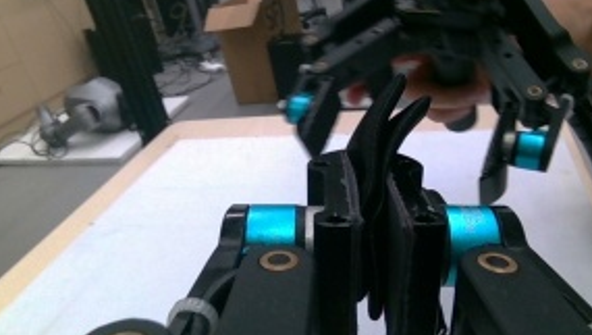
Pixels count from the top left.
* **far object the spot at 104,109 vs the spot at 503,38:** the spot at 104,109
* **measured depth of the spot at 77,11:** 3.173 metres
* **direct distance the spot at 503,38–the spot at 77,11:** 3.526 metres
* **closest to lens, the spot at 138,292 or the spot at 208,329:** the spot at 208,329
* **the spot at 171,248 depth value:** 0.448 metres
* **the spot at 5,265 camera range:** 1.641 metres
